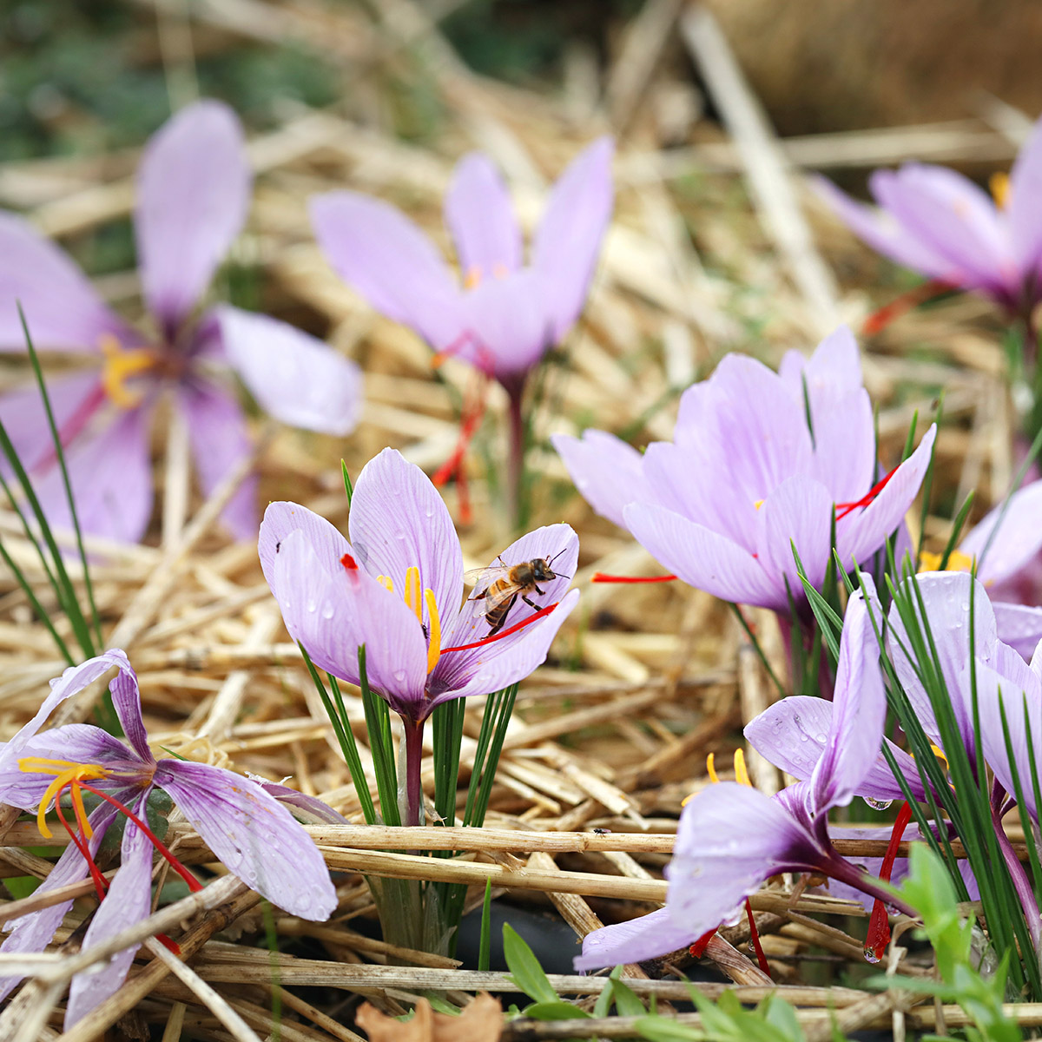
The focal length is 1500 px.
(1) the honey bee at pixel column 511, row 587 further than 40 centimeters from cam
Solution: no
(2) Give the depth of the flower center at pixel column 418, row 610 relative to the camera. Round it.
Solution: roughly 21 centimeters
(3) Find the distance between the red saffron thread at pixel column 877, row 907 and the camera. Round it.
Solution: roughly 20 centimeters
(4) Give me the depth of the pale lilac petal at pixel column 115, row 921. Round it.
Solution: roughly 20 centimeters
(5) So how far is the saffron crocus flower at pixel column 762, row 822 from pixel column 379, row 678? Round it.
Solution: roughly 5 centimeters
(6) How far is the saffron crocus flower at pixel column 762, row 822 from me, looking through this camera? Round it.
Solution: roughly 19 centimeters
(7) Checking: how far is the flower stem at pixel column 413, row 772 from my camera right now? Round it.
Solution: roughly 21 centimeters
